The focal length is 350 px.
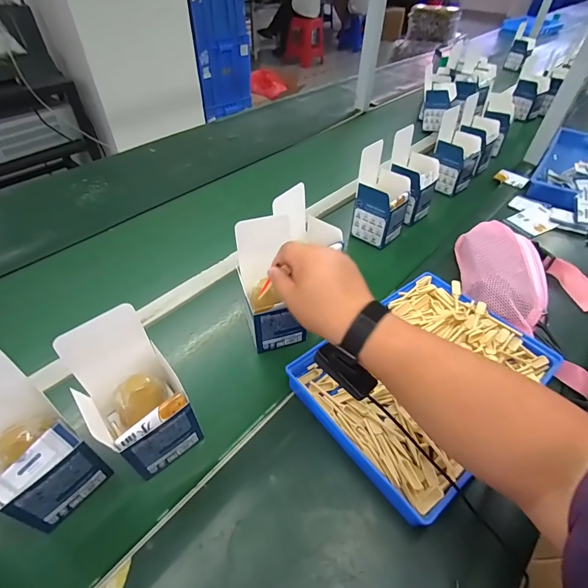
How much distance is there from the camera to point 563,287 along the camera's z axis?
0.64 meters

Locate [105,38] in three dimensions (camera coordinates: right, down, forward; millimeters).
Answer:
(-930, -1260, 1736)

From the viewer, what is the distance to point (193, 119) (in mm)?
2327

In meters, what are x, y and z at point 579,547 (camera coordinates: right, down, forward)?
(0.198, 0.176, 0.244)

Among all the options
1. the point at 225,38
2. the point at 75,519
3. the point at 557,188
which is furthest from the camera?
the point at 225,38

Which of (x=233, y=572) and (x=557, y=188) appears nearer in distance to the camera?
(x=233, y=572)

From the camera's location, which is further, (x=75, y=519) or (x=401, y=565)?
(x=75, y=519)

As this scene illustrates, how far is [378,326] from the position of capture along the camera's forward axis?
1.115 ft

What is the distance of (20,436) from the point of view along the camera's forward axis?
0.36 metres

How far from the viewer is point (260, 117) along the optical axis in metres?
1.26

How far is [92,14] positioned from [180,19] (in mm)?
475

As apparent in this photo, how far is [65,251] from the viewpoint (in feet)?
2.26

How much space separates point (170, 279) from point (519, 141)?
54.31 inches

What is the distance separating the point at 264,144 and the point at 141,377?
35.43 inches

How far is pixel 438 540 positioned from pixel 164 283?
0.71m

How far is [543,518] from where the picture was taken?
287 mm

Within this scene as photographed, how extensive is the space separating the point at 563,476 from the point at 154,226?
0.82m

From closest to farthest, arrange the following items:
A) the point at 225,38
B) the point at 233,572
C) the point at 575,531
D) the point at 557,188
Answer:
the point at 575,531 → the point at 233,572 → the point at 557,188 → the point at 225,38

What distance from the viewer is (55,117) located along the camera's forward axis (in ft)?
5.83

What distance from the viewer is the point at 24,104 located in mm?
1668

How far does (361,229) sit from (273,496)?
527mm

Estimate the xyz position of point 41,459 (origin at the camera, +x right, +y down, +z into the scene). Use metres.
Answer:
(-0.254, 0.167, 0.354)
